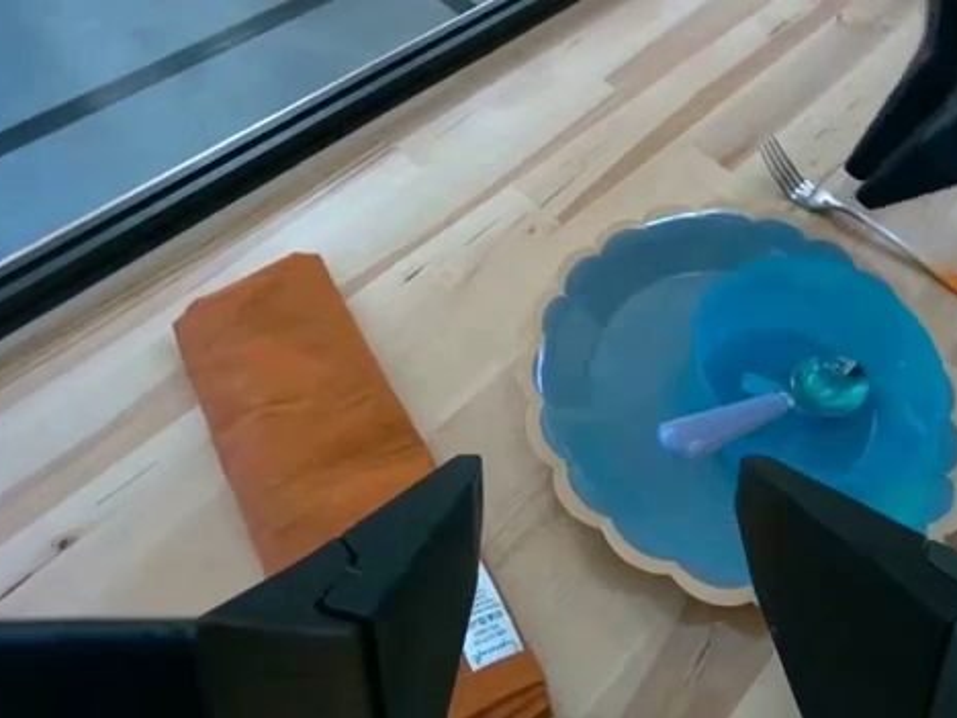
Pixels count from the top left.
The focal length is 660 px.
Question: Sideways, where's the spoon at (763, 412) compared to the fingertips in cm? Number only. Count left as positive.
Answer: -8.6

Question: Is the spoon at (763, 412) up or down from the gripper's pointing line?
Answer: down

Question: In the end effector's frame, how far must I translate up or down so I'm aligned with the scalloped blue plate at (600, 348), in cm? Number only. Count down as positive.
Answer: 4.8

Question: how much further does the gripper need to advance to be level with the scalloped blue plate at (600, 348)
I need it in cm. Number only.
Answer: 22.8

